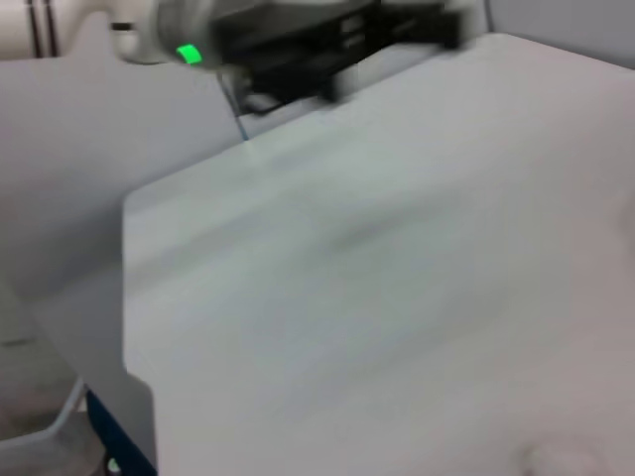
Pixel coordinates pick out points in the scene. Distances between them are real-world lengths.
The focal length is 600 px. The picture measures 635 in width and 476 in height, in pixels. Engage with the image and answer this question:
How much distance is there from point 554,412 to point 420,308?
133mm

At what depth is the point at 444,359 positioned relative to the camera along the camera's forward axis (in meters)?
0.414

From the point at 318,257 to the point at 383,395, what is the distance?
18.9 cm

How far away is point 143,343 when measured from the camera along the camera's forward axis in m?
0.546

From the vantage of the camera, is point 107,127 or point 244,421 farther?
point 107,127

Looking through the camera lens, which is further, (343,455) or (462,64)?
(462,64)

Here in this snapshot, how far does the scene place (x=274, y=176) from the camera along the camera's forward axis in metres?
0.747

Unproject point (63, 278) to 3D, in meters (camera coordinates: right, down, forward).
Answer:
(-0.380, 0.057, 0.881)

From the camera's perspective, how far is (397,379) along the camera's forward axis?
41.3cm

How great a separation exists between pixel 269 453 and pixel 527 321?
0.197 meters

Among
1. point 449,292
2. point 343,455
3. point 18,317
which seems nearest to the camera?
point 343,455

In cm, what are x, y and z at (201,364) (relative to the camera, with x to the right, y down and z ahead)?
(-10.0, 10.3, 49.4)

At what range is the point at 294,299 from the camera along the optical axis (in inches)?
20.66

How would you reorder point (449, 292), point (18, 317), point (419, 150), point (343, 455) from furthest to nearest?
point (18, 317) > point (419, 150) > point (449, 292) > point (343, 455)

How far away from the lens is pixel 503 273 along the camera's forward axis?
46.6cm

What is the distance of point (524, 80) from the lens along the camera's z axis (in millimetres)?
737

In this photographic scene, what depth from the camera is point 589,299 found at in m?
0.416

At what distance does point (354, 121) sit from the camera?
0.808 m

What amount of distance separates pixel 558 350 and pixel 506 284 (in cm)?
7.7

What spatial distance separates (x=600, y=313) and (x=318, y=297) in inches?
8.67

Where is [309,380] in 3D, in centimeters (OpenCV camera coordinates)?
(-1.1, 10.3, 44.0)

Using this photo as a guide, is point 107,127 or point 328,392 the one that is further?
point 107,127

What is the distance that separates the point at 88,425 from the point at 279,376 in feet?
4.055
